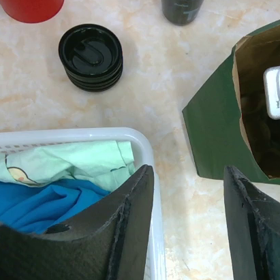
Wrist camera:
Input: Which object, pixel (99, 49) or the white basket at (31, 138), has more distance to the camera?
[1] the white basket at (31, 138)
[2] pixel (99, 49)
Output: [2]
Input: At what distance from the camera does pixel (169, 10) appear?
[1] 48.2 centimeters
[2] 33.8 centimeters
Output: [1]
Input: Can you tell me whether pixel (87, 184) or pixel (62, 92) is closer to the camera?
[1] pixel (87, 184)
[2] pixel (62, 92)
Output: [1]
Input: So how far away from us is pixel (73, 25) in this picture?
[1] 32.4 centimeters
[2] 53.1 centimeters
[3] 86.8 centimeters
[4] 19.8 centimeters
Output: [2]
Input: distance from camera to pixel (108, 101)?
[1] 25.2 centimeters
[2] 50.0 centimeters
[3] 99.2 centimeters
Output: [2]
Input: Estimate the camera's range to pixel (126, 85).
[1] 50.5 centimeters
[2] 132.6 centimeters
[3] 214.8 centimeters
[4] 81.8 centimeters
Output: [1]
